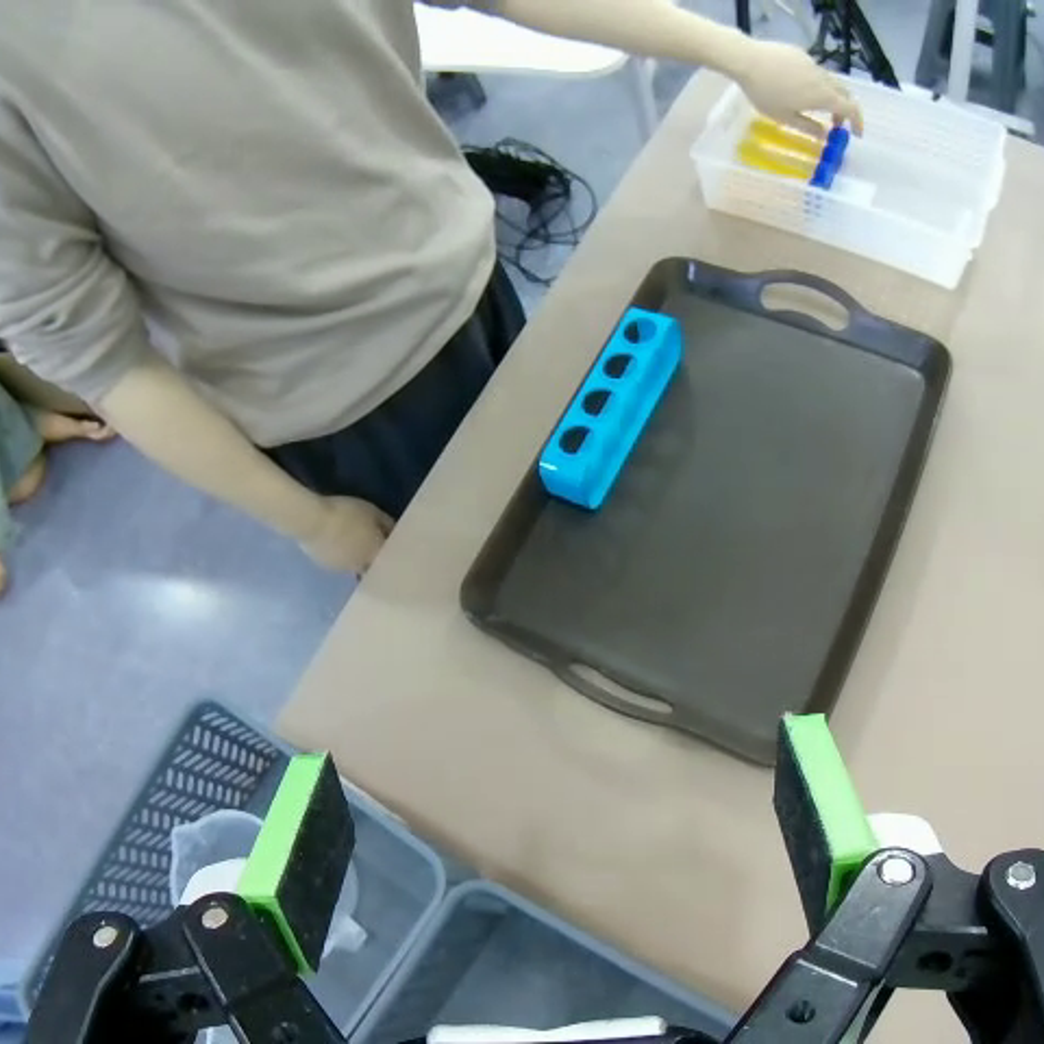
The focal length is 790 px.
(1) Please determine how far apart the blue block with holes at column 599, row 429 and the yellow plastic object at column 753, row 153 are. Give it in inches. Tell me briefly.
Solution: Just about 15.8 inches.
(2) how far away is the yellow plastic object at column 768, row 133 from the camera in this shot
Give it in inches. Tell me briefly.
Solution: Estimated at 29.0 inches.
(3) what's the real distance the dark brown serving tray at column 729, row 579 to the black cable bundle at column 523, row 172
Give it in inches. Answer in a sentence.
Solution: I get 70.5 inches.
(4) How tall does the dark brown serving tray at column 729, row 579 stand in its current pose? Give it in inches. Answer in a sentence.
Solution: It's 0.7 inches tall.
